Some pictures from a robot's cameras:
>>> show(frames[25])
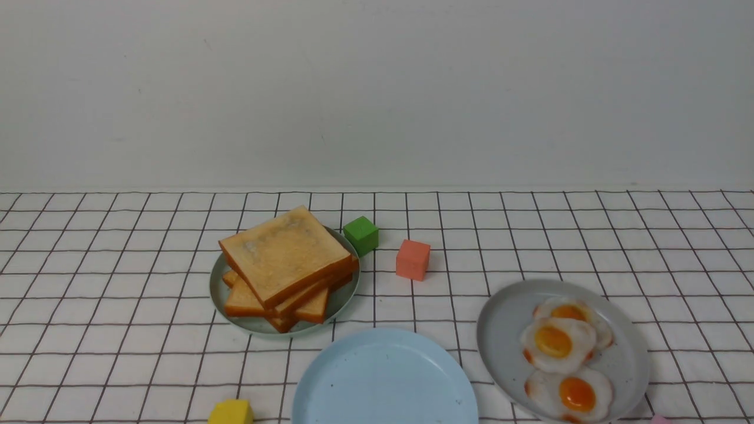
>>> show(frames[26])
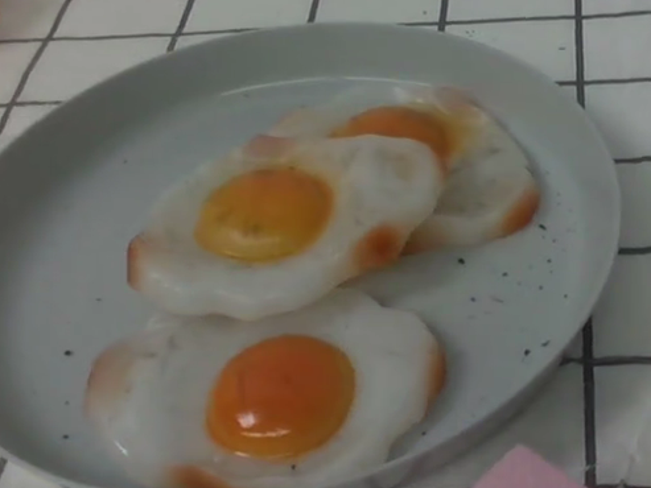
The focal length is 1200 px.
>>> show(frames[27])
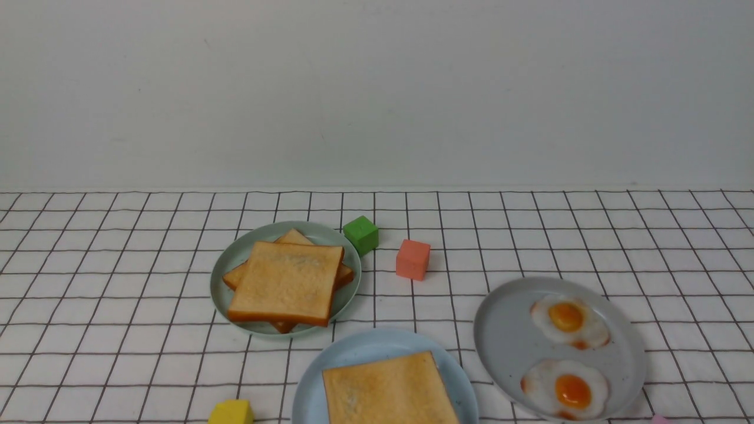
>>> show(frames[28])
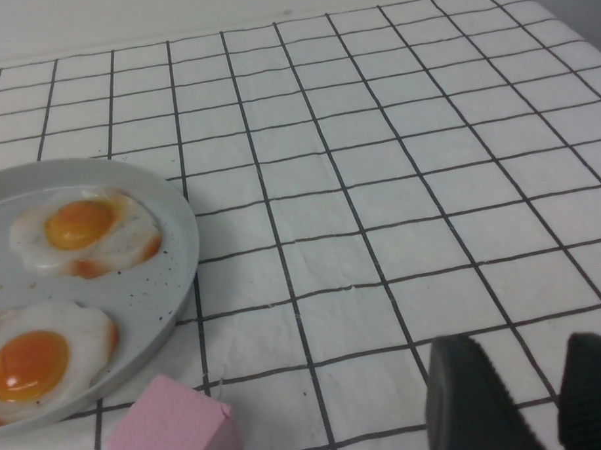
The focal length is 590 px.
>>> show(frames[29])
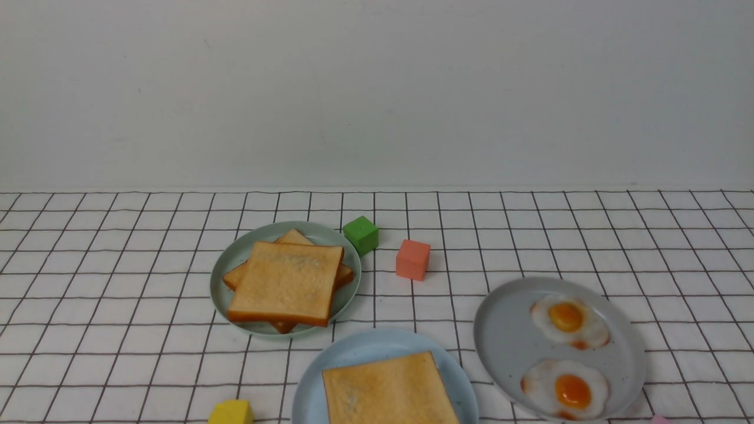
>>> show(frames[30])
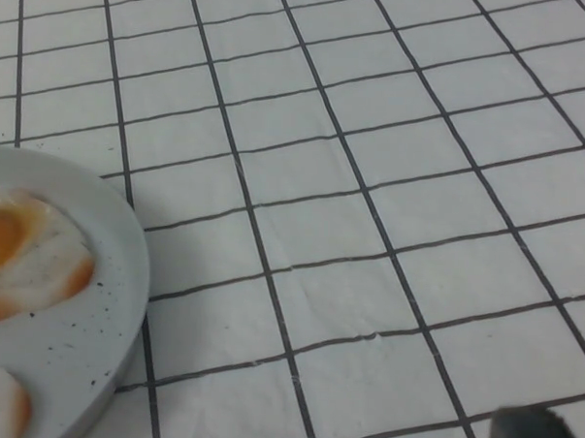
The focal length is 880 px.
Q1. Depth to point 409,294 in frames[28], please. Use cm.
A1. 29.7 centimetres

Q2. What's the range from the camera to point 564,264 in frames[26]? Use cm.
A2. 32.0 centimetres

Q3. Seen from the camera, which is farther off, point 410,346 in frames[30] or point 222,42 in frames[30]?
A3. Point 222,42 in frames[30]

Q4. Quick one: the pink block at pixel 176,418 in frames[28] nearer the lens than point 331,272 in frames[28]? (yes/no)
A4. Yes

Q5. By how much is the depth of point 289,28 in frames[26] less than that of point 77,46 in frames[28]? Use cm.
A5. 13.2 centimetres

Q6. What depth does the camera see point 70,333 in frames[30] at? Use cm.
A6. 31.0 centimetres

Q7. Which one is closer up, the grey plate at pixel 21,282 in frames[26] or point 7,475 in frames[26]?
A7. Point 7,475 in frames[26]

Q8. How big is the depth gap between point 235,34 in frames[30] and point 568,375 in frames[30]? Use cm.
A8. 18.4 centimetres

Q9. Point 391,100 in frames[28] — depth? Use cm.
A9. 43.2 centimetres

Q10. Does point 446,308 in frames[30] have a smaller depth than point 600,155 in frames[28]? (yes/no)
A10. Yes

